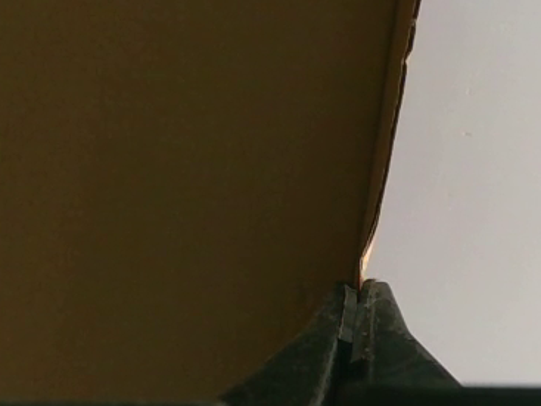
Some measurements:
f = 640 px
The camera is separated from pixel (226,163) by 0.17m.
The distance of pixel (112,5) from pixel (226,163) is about 0.05m.
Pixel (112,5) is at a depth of 0.18m.
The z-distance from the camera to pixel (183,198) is 0.18m.
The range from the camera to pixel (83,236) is 0.19m.
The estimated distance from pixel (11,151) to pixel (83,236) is 0.03m.
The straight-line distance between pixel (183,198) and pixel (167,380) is 0.05m.
